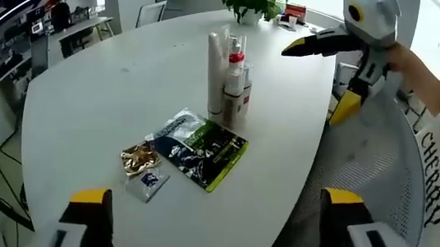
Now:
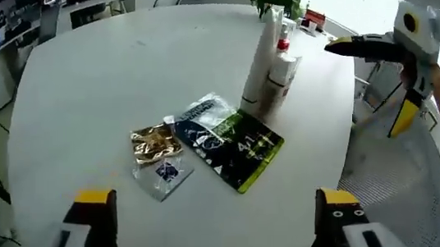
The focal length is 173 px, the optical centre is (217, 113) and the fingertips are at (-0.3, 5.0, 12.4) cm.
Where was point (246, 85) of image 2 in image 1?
[208, 100]
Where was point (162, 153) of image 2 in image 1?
[145, 165]
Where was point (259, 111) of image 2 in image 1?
[223, 120]
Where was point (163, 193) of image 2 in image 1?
[147, 196]
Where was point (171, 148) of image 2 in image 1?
[152, 161]
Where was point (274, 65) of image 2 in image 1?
[228, 78]
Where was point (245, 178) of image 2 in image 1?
[212, 179]
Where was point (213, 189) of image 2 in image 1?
[186, 190]
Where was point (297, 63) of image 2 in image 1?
[248, 74]
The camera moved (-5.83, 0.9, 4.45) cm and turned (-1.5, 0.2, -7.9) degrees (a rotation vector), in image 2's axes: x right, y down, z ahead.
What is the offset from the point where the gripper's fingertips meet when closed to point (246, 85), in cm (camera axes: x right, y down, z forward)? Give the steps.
Match in image 1: (208, 100)
Lens distortion: small
With the camera's turn undone = (208, 100) rotated by (1.5, -0.2, 7.9) degrees = (210, 94)
Disparity in x = 210 − 246 = -36 px
Pixels from centre = 210 − 217 = -7 px
Depth = (focal length × move right − pixels from centre × move ahead) ÷ disparity = (173 × (-5.83) − (-7) × 4.45) ÷ (-36) = (-1008.59 − (-31.15)) ÷ (-36) = -977.44 ÷ (-36) = 27.2 cm
Right of the camera = (x − centre x) × depth ÷ focal length = (246 − 217) × 27.2 ÷ 173 = 4.6 cm
Down from the camera = (y − centre y) × depth ÷ focal length = (85 − 113) × 27.2 ÷ 173 = -4.4 cm
Offset = (right, down, depth) − fingertips = (4.6, -4.4, 27.2) − (-0.3, 5.0, 12.4) = (4.9, -9.4, 14.8) cm
Would the fingertips close on that exact spot? no
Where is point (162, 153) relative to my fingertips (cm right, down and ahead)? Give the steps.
Match in image 1: (145, 165)
Lens distortion: too large to triangulate
Estimated depth ≈ 21.7 cm
Right of the camera ≈ -7.3 cm
Down from the camera ≈ 5.3 cm
Offset = (right, down, depth) − fingertips = (-7.3, 5.3, 21.7) − (-0.3, 5.0, 12.4) = (-7.0, 0.3, 9.3) cm
Would the fingertips close on that exact spot? no
